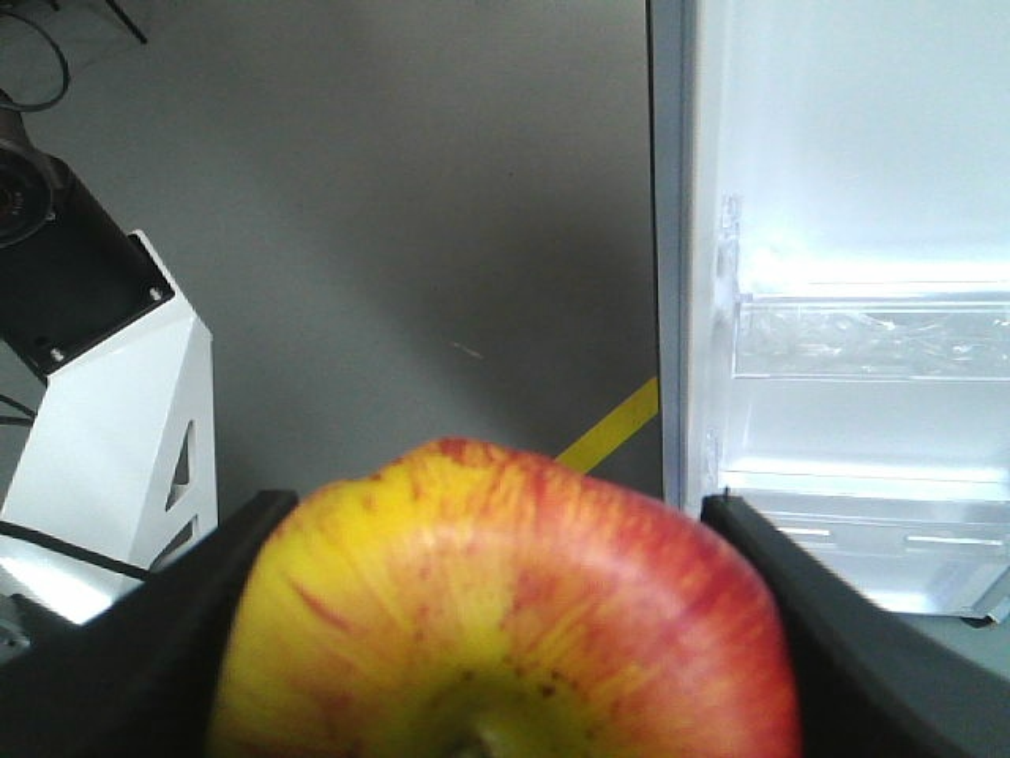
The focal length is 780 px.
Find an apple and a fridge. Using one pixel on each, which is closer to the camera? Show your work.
Apple: pixel (478, 599), depth ≈ 8.0 cm
Fridge: pixel (832, 133), depth ≈ 43.0 cm
Comparison: 8.0 < 43.0
Answer: apple
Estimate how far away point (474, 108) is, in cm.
181.3
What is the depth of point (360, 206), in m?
1.683
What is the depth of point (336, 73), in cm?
201.6
